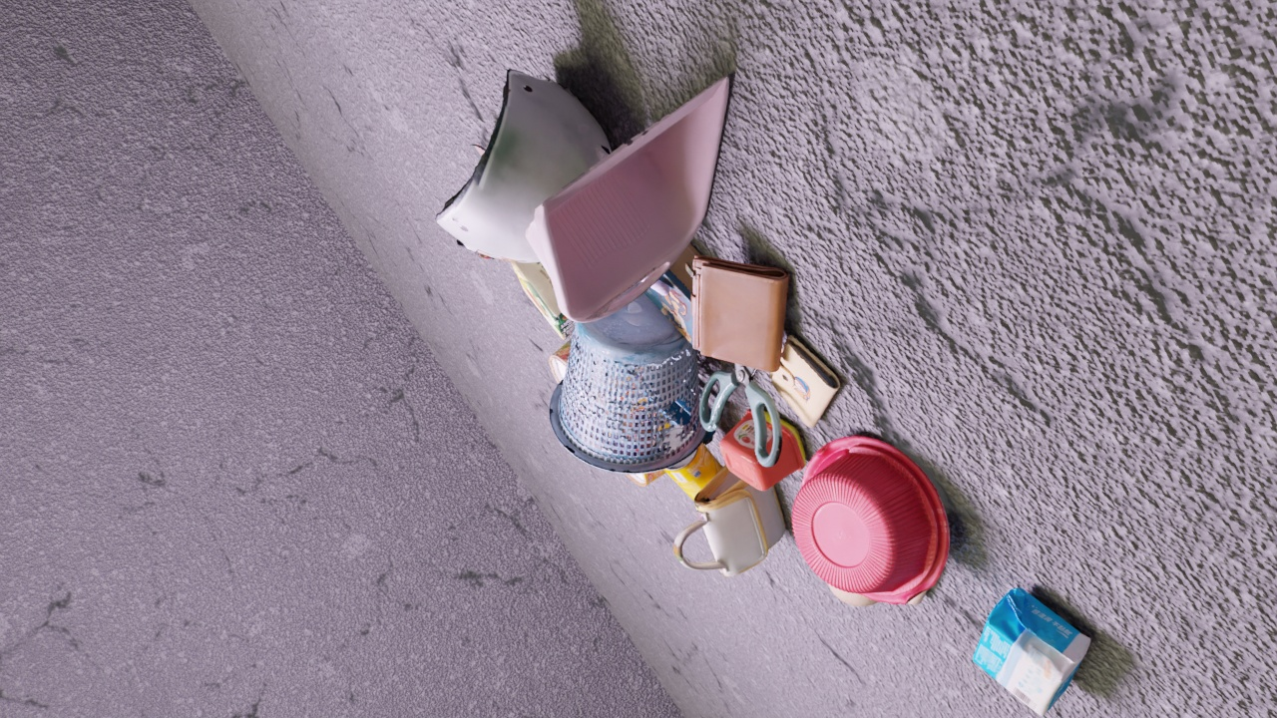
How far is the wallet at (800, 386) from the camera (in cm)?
105.0
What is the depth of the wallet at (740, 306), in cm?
100.5
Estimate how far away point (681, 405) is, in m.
1.33
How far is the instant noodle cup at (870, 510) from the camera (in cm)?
100.7
